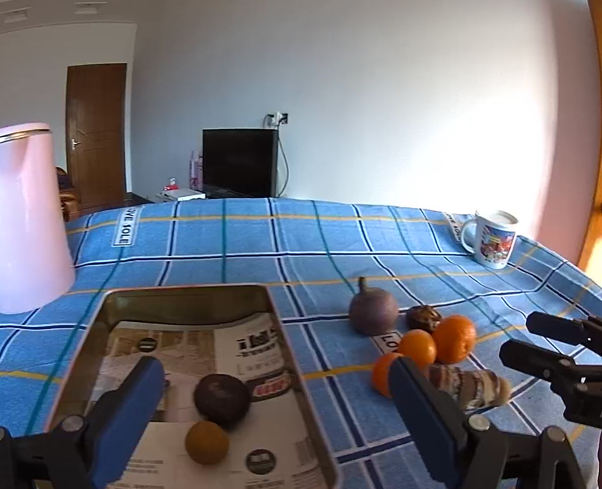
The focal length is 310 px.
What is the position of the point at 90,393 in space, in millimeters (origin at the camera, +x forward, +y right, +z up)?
(166, -154, -107)

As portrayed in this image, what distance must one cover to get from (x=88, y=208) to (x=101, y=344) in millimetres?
4367

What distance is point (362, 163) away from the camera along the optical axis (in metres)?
1.494

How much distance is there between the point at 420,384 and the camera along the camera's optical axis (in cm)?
8.6

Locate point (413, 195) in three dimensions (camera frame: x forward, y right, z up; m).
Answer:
(1.350, 0.522, 0.234)

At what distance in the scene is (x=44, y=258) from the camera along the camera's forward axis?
0.264 metres

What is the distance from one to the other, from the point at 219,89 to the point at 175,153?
0.964 meters

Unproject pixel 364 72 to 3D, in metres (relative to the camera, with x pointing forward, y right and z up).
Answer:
(1.354, 0.331, 0.873)

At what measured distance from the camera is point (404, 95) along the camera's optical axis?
1253 mm

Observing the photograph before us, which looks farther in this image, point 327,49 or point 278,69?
point 278,69

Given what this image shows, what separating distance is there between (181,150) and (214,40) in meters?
1.120

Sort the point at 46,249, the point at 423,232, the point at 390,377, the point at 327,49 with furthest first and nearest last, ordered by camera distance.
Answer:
the point at 327,49 > the point at 423,232 > the point at 46,249 > the point at 390,377

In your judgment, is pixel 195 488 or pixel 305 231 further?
pixel 305 231

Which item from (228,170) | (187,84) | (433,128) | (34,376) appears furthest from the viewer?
(187,84)

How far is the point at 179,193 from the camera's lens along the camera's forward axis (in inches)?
87.11

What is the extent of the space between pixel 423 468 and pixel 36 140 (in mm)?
461

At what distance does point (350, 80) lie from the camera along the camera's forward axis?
142.2 centimetres

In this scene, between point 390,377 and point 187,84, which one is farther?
point 187,84

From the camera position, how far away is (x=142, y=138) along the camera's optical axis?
11.144 feet

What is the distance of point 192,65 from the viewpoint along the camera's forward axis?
7.687 ft

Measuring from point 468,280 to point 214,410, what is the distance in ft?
1.392

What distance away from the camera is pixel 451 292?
1.277 ft

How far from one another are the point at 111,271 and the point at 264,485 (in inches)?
13.37
